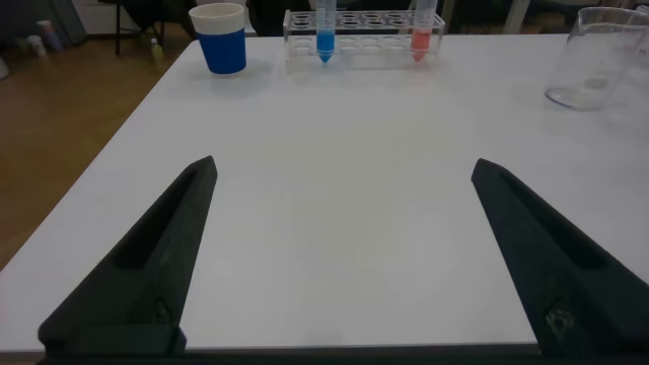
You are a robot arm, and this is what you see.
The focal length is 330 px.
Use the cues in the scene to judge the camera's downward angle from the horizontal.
~42 degrees
